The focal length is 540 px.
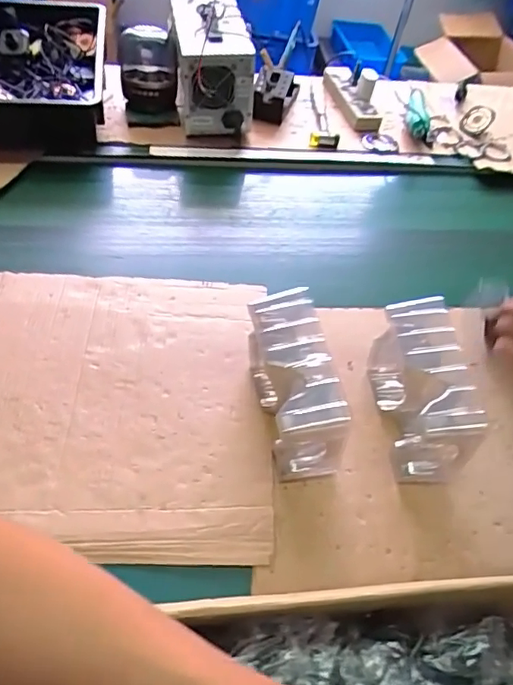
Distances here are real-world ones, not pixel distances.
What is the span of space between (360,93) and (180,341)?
2.094 ft

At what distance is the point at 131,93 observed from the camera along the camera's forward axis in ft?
2.999

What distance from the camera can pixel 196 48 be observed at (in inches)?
34.52

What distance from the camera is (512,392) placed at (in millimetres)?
684

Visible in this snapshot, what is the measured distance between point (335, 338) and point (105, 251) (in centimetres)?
36.2

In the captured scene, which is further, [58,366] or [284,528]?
[58,366]

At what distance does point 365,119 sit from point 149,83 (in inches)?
15.00

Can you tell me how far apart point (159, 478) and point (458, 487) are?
33.8 cm

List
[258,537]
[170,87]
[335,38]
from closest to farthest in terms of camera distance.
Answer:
[258,537] < [170,87] < [335,38]

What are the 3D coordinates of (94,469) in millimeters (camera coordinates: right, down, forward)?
(-179, 140, 600)

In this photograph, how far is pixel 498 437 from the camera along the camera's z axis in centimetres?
65.9

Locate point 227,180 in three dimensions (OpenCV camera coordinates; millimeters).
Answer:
(-49, -271, 912)

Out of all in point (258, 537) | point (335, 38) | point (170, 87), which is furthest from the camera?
point (335, 38)

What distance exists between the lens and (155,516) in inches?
22.68

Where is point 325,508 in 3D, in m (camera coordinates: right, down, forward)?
(0.076, 0.182, 0.598)

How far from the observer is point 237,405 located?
65.3 centimetres

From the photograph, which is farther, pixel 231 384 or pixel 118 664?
pixel 231 384

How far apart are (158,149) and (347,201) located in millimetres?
328

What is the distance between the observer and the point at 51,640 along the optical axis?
26.9 centimetres

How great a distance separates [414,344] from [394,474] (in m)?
0.154

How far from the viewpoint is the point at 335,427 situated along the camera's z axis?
515 millimetres

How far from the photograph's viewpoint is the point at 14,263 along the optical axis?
0.802 metres

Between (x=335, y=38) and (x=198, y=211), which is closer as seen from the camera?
(x=198, y=211)
